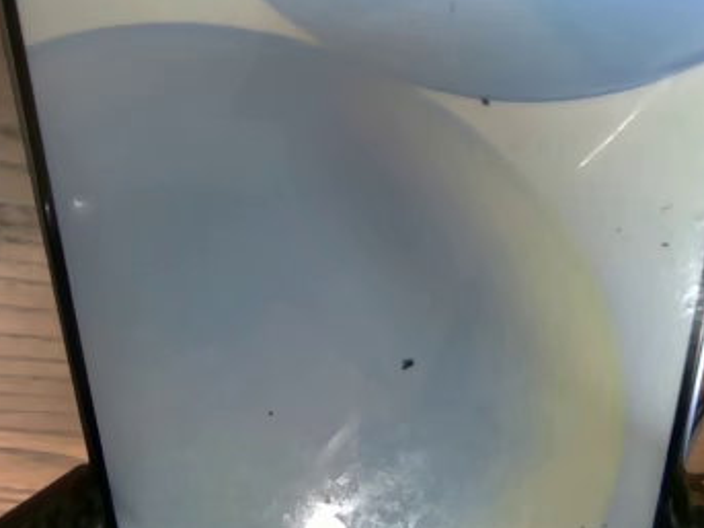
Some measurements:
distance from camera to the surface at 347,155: 2.8 inches.
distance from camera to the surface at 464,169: 2.7 inches.
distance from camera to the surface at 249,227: 2.9 inches.
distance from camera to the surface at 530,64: 2.6 inches.
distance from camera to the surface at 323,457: 3.3 inches.
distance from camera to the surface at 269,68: 2.6 inches.
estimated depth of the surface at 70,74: 2.7 inches.
